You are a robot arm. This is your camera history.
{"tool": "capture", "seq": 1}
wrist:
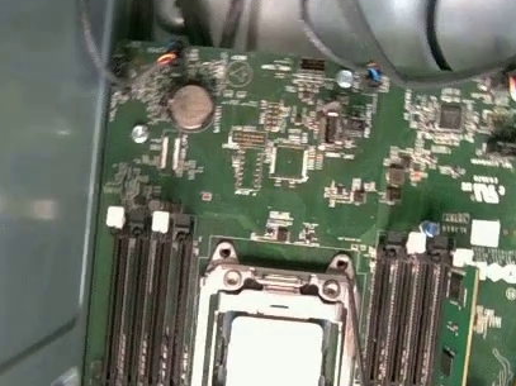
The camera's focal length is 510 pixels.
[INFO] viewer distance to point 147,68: 0.226 m
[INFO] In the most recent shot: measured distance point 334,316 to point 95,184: 0.127 m
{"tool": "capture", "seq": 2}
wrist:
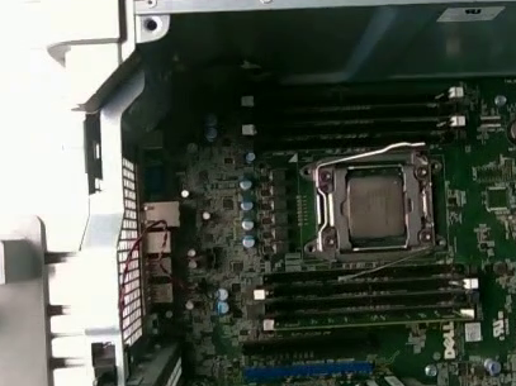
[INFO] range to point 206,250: 0.358 m
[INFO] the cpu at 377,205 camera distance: 0.358 m
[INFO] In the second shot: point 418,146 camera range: 0.369 m
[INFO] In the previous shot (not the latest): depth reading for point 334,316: 0.232 m
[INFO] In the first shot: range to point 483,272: 0.239 m
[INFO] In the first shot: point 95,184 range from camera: 0.236 m
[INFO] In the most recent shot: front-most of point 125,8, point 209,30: point 125,8
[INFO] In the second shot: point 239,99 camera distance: 0.363 m
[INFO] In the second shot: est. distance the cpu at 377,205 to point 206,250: 0.125 m
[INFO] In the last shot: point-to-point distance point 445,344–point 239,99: 0.232 m
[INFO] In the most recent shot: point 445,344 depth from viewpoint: 0.360 m
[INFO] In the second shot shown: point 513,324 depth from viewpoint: 0.363 m
